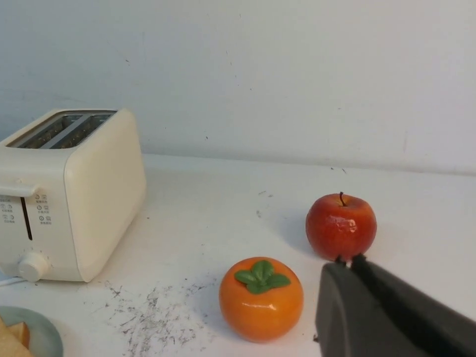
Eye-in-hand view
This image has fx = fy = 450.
<question>How far away does the apple at column 339, row 217 sit from the point where this was shot?</question>
<answer>Somewhere near 514 millimeters.</answer>
<question>Width across the persimmon at column 260, row 285, please.</question>
<answer>Roughly 82 millimeters.</answer>
<question>Depth estimate for the persimmon at column 260, row 285, please.</question>
<answer>It's roughly 435 millimeters from the lens.</answer>
